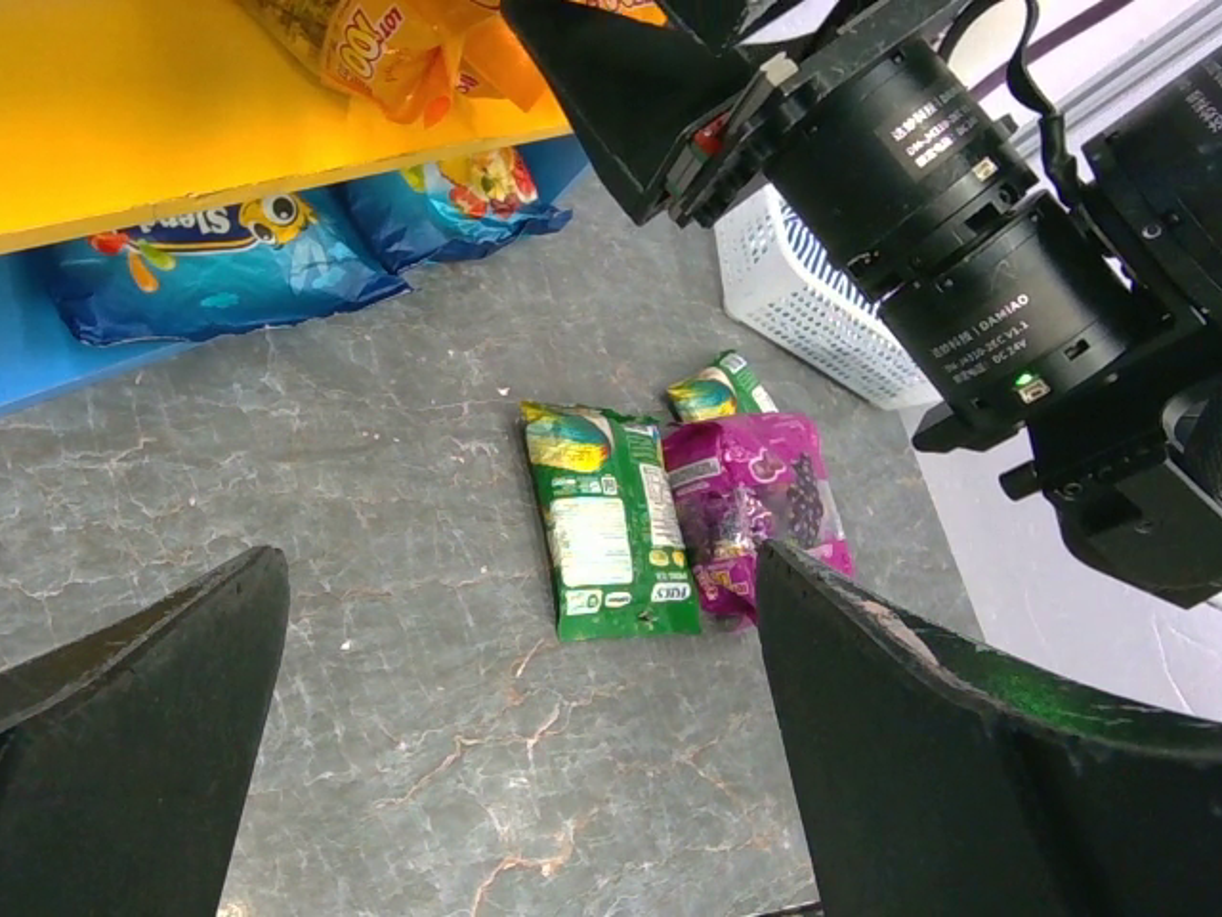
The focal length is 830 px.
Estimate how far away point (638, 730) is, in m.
0.521
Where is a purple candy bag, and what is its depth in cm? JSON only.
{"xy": [749, 482], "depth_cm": 59.0}
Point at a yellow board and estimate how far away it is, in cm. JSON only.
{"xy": [90, 115], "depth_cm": 30.4}
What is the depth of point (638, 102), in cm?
26.8
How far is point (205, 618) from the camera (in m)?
0.110
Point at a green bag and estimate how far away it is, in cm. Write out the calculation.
Position in the image: (625, 593)
Edges: (592, 409), (631, 635)
Size in pixels = √((631 − 592)² + (635 − 409)²) = 229 px
Real size ≈ 15.7 cm
Depth = focal length × real size / size in pixels = 830 × 15.7 / 229 = 56.9 cm
